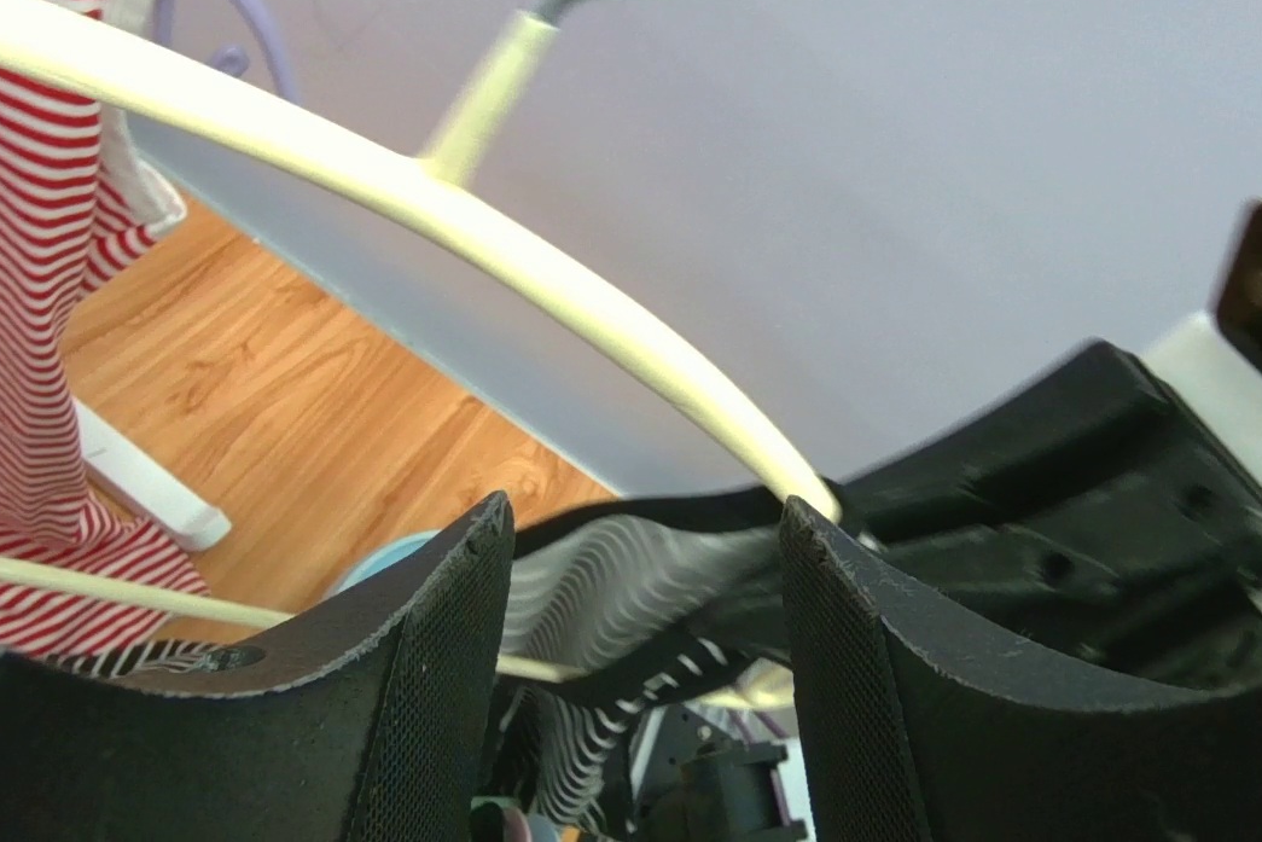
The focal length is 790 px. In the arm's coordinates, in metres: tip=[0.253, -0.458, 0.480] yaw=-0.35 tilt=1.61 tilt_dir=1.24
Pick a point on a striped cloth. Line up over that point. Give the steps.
Striped cloth: at (627, 580)
Where the gripper would land: below the image
Offset right in the image ≈ 0.023 m
Offset up in the image ≈ 0.017 m
Image right, in the arm's axes = (cos(yaw), sin(yaw)) = (cos(-0.35), sin(-0.35)) = (0.939, -0.343)
Image up, in the arm's axes = (-sin(yaw), cos(yaw)) = (0.343, 0.939)
Move = offset right * image right + offset up * image up = 0.023 * (0.939, -0.343) + 0.017 * (0.343, 0.939) = (0.027, 0.008) m
New position = tip + move = (0.253, -0.458) + (0.027, 0.008) = (0.280, -0.450) m
Distance to move = sqrt(0.027^2 + 0.008^2) = 0.028 m
Already lined up (within 0.02 m)? 0.028 >= 0.02, so no
